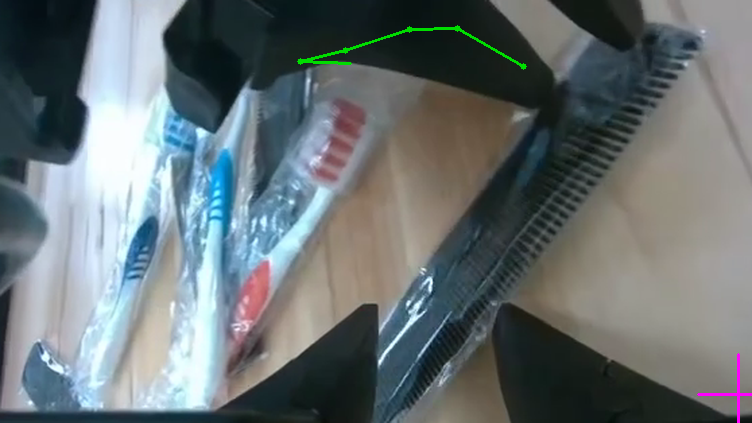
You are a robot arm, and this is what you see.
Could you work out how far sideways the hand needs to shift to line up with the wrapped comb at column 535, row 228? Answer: Right 0.025 metres.
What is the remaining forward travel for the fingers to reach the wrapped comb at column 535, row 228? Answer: 0.013 metres.
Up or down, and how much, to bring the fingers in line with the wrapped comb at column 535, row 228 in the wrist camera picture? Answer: Up 0.020 metres.
